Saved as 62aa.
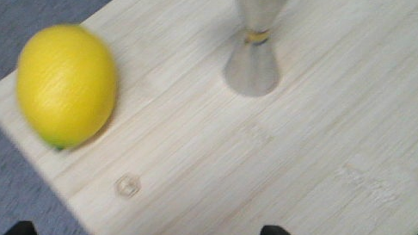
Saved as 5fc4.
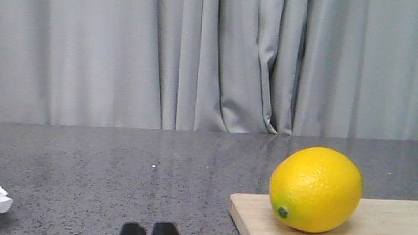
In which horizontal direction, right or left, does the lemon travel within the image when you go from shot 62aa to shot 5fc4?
right
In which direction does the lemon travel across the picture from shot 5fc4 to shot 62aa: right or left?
left
